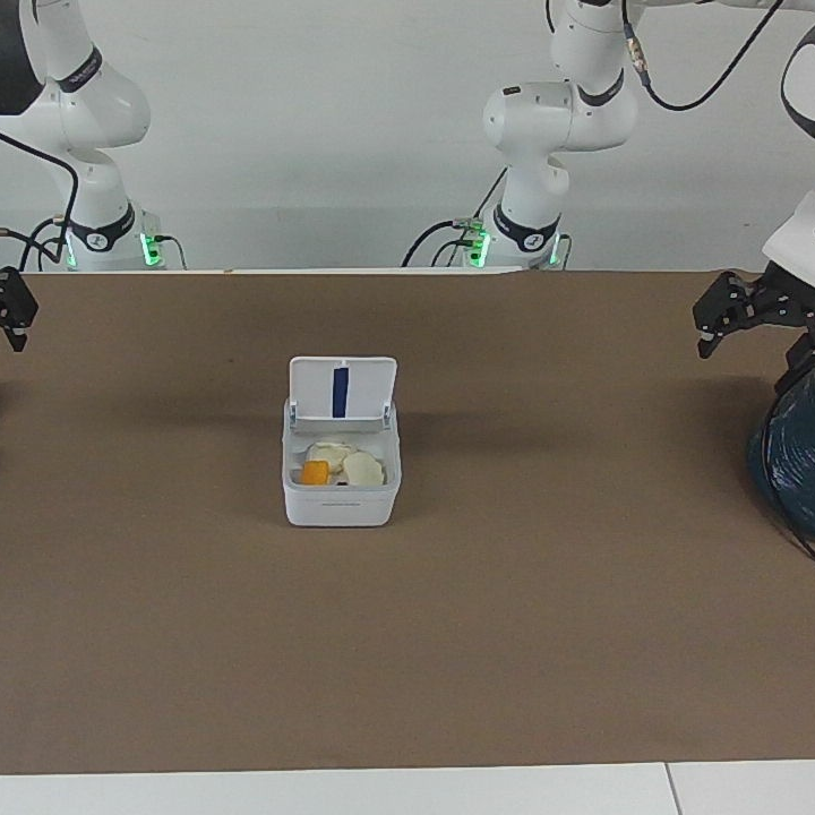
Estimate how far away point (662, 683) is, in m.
0.84
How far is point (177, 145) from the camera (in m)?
1.73
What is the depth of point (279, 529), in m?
0.95
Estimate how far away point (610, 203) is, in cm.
193.6
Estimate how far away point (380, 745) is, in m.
0.80
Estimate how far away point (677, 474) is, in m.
1.01
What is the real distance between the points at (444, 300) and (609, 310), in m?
0.28
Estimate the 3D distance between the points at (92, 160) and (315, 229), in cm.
85.4
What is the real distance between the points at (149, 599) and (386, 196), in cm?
135.8
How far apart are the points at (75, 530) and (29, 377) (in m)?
0.29
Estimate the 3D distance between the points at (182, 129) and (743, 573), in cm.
148.7
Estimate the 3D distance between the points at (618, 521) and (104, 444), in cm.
74.3
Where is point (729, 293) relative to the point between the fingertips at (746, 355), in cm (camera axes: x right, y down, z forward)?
-6.6, -5.3, -8.2
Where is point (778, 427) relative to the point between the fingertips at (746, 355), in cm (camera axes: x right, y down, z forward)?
17.7, 8.2, 21.9
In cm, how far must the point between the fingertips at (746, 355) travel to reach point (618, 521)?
31.5
